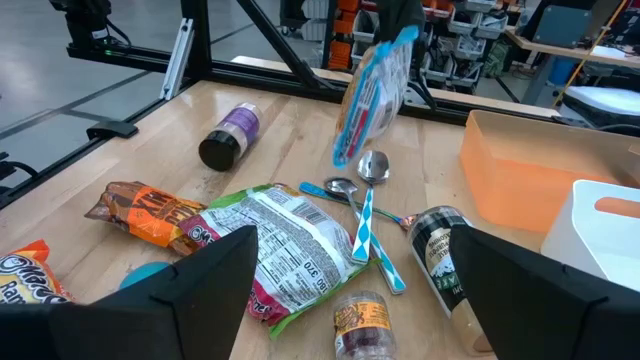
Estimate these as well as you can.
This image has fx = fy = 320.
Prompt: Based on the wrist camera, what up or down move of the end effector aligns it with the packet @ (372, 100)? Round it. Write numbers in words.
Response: Up two centimetres.

